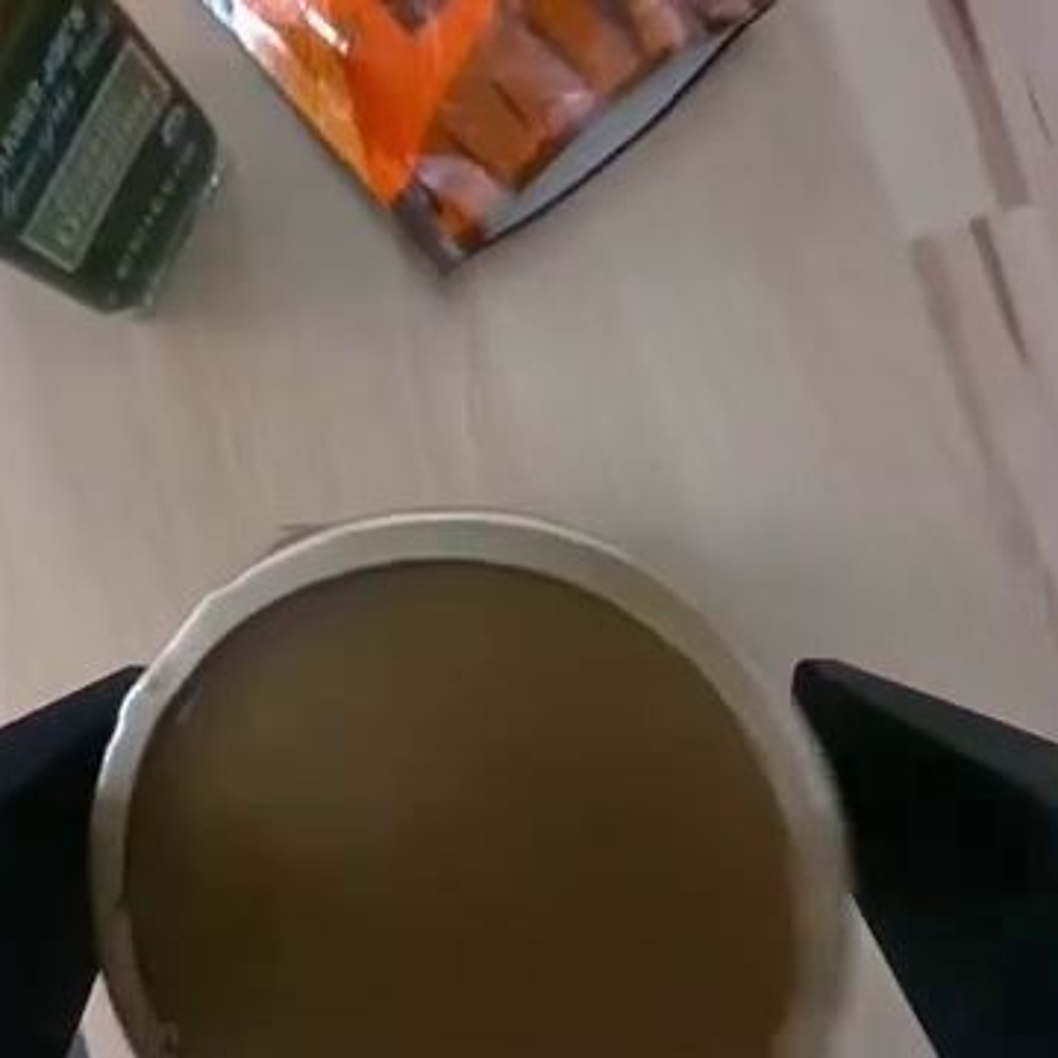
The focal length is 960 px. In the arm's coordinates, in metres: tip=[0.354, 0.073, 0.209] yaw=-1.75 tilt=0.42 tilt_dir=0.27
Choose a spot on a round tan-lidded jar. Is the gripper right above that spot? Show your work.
Round tan-lidded jar: at (465, 809)
Going straight down, the gripper lands at: (484, 703)
Gap right in the picture ≈ 0.002 m
Gap up in the picture ≈ -0.005 m
Picture right, in the arm's axes = (cos(yaw), sin(yaw)) = (cos(-1.75), sin(-1.75)) = (-0.178, -0.984)
Picture up, in the arm's axes = (-sin(yaw), cos(yaw)) = (0.984, -0.178)
Move = gap right × picture right + gap up × picture up = 0.002 × (-0.178, -0.984) + (-0.005) × (0.984, -0.178) = (-0.005, -0.001) m
Target = tip + move = (0.354, 0.073) + (-0.005, -0.001) = (0.349, 0.072) m
Length of the move = √((-0.005)² + (-0.001)²) = 0.005 m
Lined up (within 0.02 m)? 0.005 < 0.02, so yes
